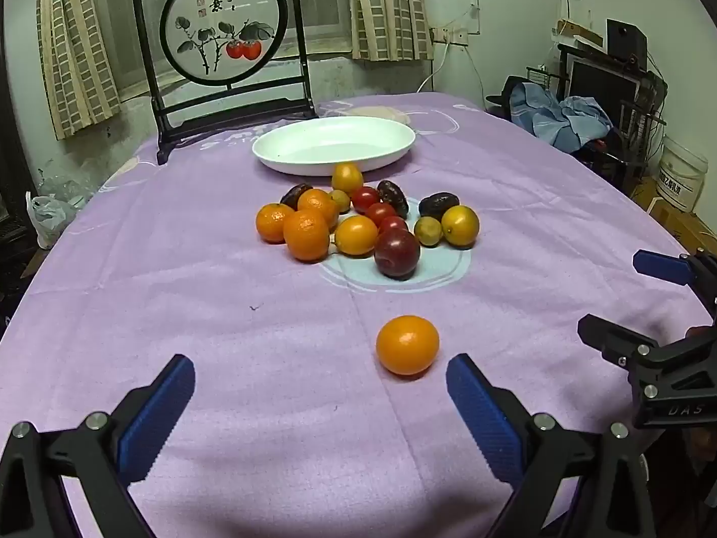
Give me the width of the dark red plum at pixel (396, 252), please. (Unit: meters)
Close to 0.036m.

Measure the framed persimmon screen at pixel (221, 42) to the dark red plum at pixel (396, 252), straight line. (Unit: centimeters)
Approximately 60.0cm.

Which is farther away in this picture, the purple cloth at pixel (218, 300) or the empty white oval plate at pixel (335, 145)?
The empty white oval plate is deeper.

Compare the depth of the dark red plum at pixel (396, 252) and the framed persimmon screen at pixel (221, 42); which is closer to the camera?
It looks like the dark red plum is nearer.

